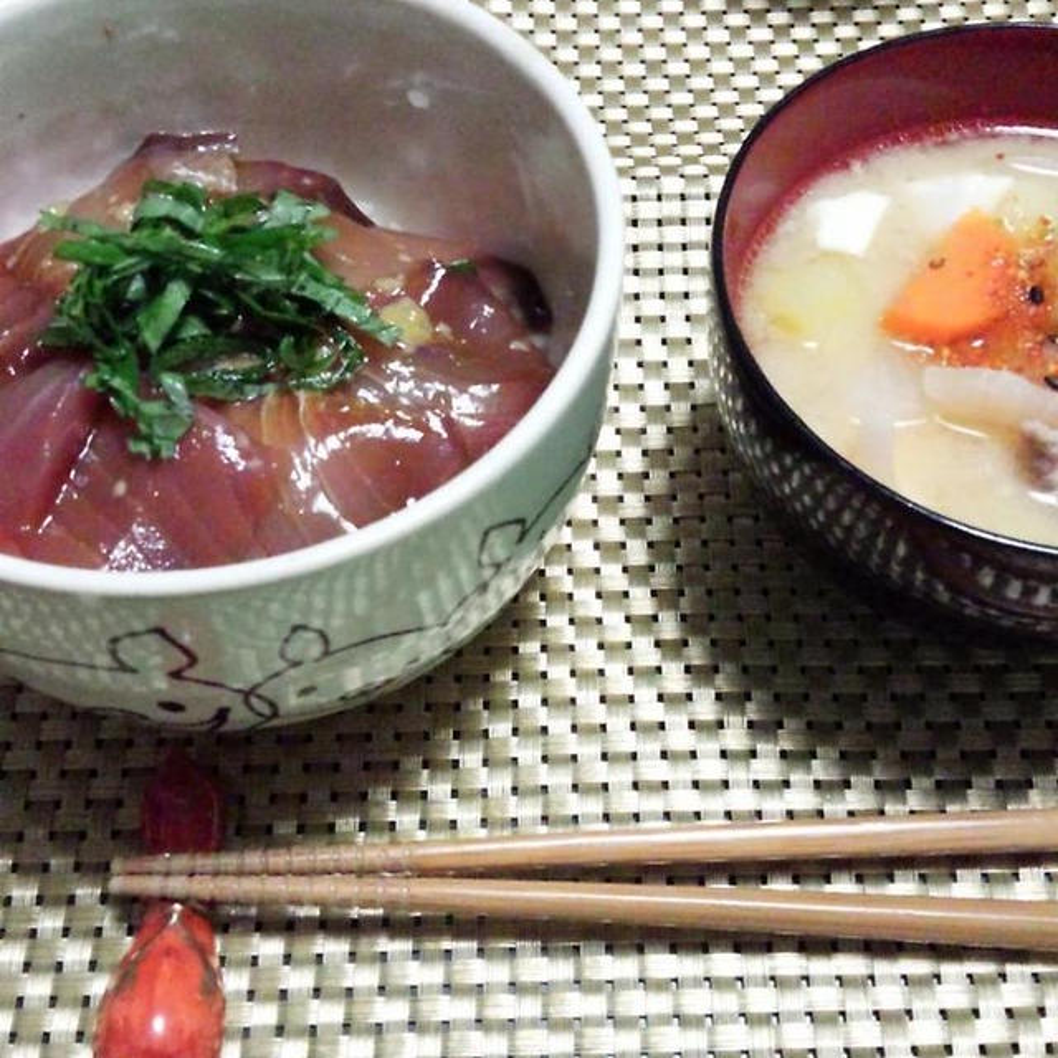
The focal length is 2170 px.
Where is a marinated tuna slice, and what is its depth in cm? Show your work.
Location: (166, 501)
Edge pixels: (23, 548), (278, 488)
Size in pixels = sqrt((278 - 23)^2 + (548 - 488)^2) = 262 px
Real size ≈ 3.9 cm
Distance from the camera = focal length * real size / size in pixels = 2170 * 3.9 / 262 = 32.3 cm
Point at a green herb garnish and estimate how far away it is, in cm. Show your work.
Location: (205, 306)
Edge pixels: (57, 309), (390, 326)
Size in pixels = sqrt((390 - 57)^2 + (326 - 309)^2) = 333 px
Real size ≈ 5.2 cm
Distance from the camera = focal length * real size / size in pixels = 2170 * 5.2 / 333 = 33.9 cm
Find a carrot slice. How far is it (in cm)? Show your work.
Location: (957, 285)
Edge pixels: (906, 339), (1007, 232)
Size in pixels = sqrt((1007 - 906)^2 + (339 - 232)^2) = 147 px
Real size ≈ 2.7 cm
Distance from the camera = focal length * real size / size in pixels = 2170 * 2.7 / 147 = 39.9 cm
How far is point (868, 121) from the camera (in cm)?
41.0
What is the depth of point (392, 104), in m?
0.379
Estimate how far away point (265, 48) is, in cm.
37.3
